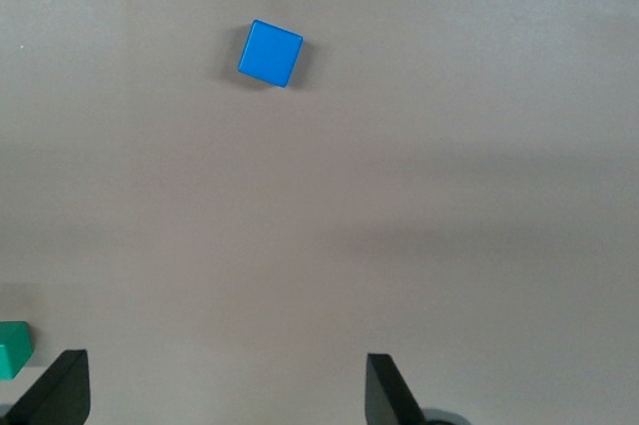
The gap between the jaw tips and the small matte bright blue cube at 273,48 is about thirteen inches.
